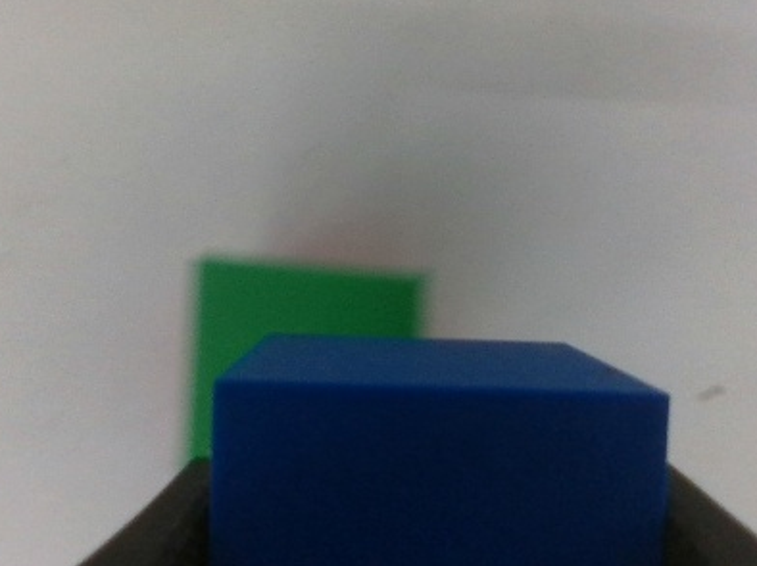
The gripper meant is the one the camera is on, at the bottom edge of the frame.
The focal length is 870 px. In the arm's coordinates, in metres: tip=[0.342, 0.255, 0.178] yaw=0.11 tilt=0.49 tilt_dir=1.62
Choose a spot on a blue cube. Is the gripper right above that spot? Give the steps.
Blue cube: at (437, 517)
Where the gripper would land: (411, 541)
Gap right in the picture ≈ 0.002 m
Gap up in the picture ≈ 0.006 m
Picture right, in the arm's axes = (cos(yaw), sin(yaw)) = (cos(0.11), sin(0.11)) = (0.994, 0.110)
Picture up, in the arm's axes = (-sin(yaw), cos(yaw)) = (-0.110, 0.994)
Move = gap right × picture right + gap up × picture up = 0.002 × (0.994, 0.110) + 0.006 × (-0.110, 0.994) = (0.001, 0.006) m
Goal = tip + move = (0.342, 0.255) + (0.001, 0.006) = (0.343, 0.261) m
Length of the move = √(0.001² + 0.006²) = 0.006 m
Lined up (within 0.02 m)? 0.006 < 0.02, so yes
